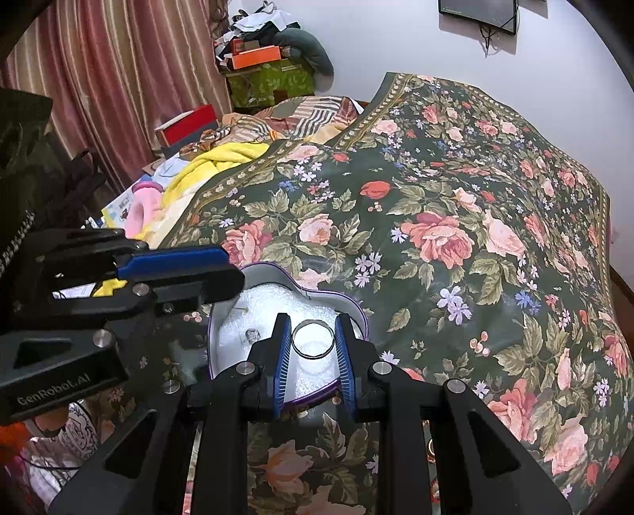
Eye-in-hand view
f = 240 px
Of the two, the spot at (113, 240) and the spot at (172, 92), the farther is the spot at (172, 92).
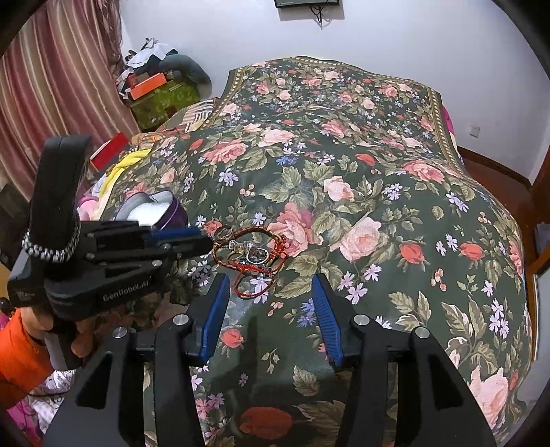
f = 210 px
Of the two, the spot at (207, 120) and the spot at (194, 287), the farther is the spot at (207, 120).
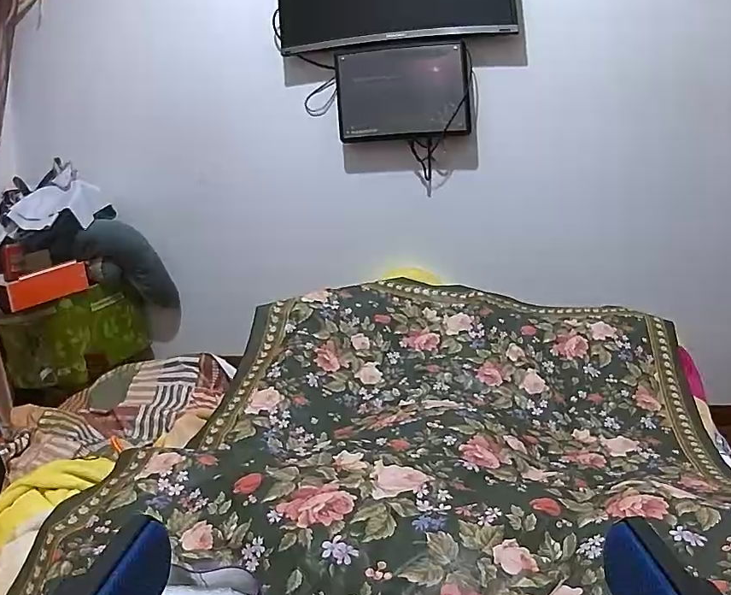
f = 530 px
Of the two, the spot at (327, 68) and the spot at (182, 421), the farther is the spot at (327, 68).
